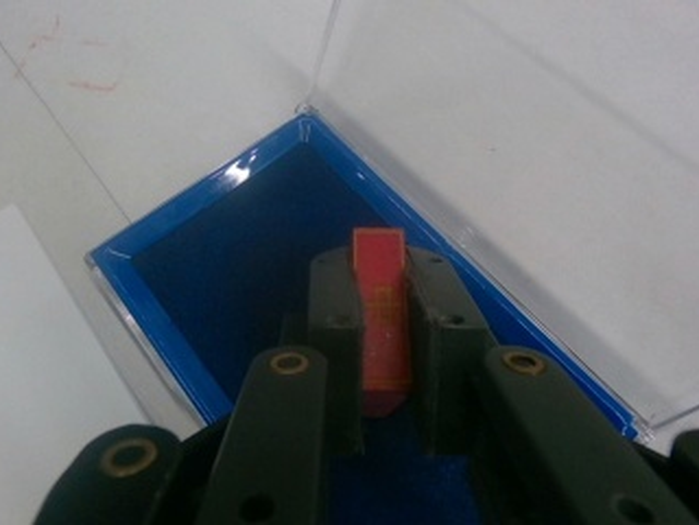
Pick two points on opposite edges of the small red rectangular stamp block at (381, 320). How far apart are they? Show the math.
True size: about 3.9 cm
Endpoints: (377, 227), (385, 413)
Size in pixels = sqrt((385 - 377)^2 + (413 - 227)^2) = 186 px
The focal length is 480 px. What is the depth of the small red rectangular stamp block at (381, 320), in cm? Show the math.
Depth = focal length * true size / size in pixels = 480 * 3.9 / 186 = 10.1 cm
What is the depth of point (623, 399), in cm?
13.6
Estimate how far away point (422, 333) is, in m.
0.081
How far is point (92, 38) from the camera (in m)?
0.196
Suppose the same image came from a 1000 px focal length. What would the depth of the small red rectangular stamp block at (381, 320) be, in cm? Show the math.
Depth = focal length * true size / size in pixels = 1000 * 3.9 / 186 = 21.0 cm
